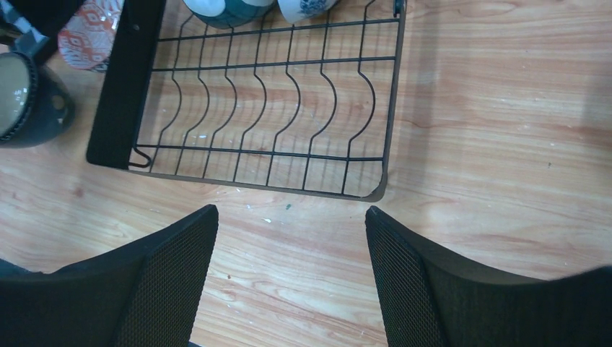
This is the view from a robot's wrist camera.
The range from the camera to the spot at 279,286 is 11.6 inches.
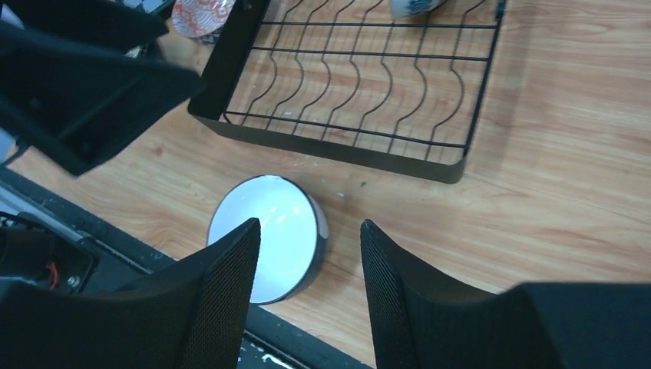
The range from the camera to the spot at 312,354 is 12.3 inches.
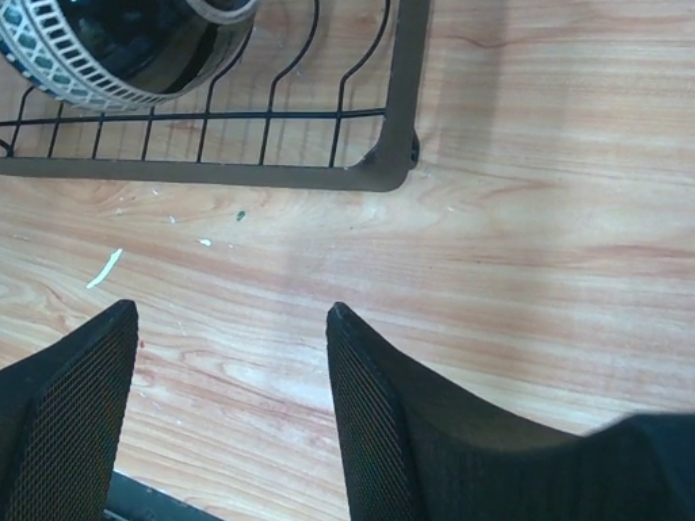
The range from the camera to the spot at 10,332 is 13.9 inches.
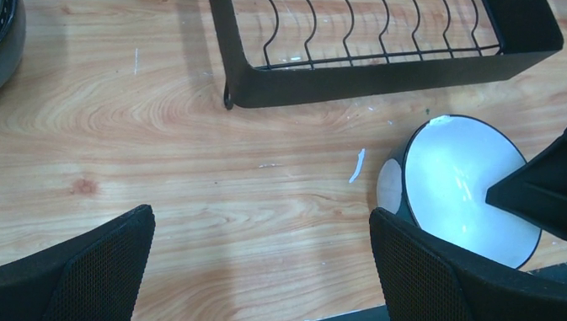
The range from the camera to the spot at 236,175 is 10.8 inches.
